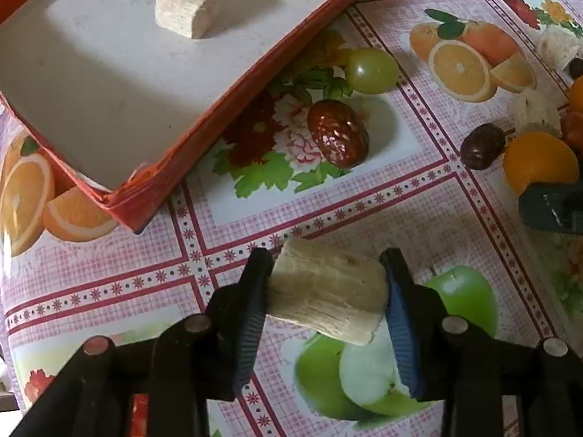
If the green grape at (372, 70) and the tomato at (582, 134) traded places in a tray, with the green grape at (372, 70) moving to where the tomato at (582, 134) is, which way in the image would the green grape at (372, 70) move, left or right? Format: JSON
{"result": "right"}
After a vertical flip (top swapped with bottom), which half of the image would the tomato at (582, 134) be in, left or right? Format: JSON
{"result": "right"}
